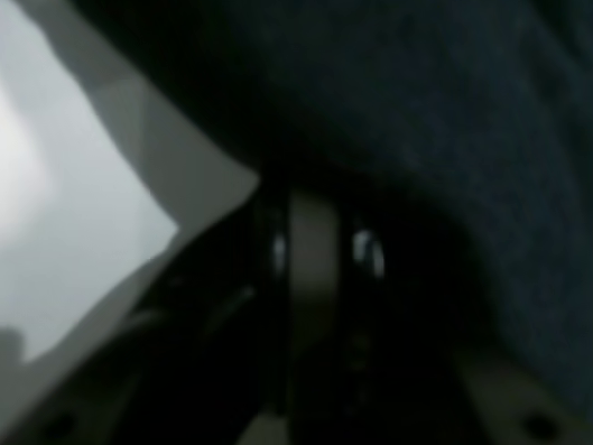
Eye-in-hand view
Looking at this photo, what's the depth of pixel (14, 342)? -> 10.4 centimeters.
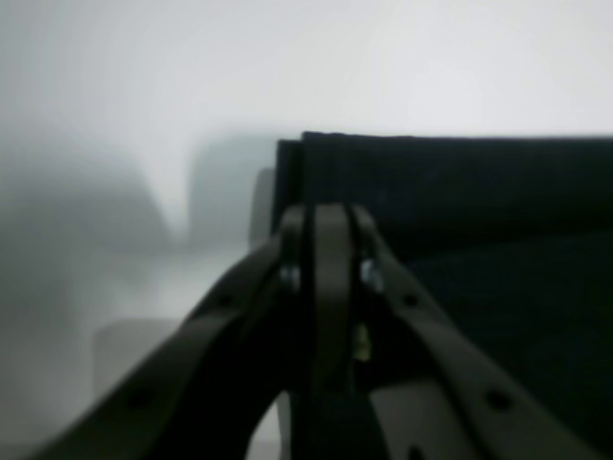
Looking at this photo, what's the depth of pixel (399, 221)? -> 16.4 centimeters.
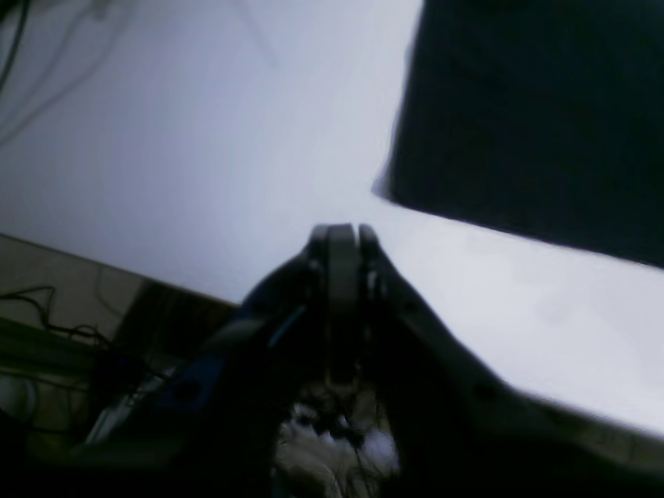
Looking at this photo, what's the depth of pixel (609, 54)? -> 36.2 centimeters.
